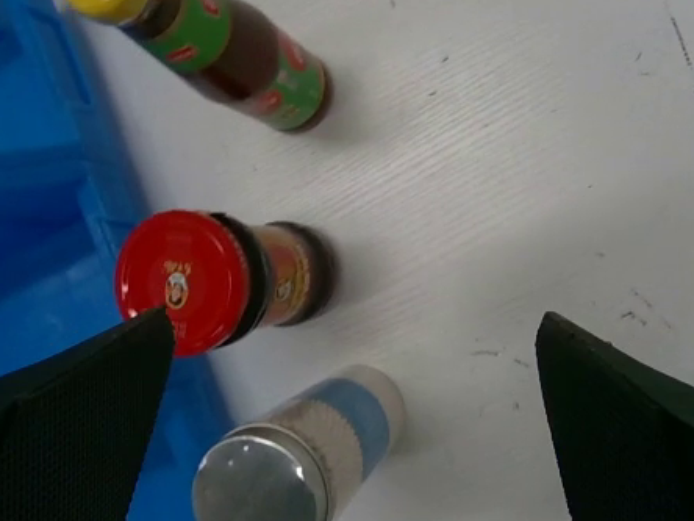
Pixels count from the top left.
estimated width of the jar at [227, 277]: 5.9cm
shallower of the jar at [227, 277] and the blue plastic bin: The jar
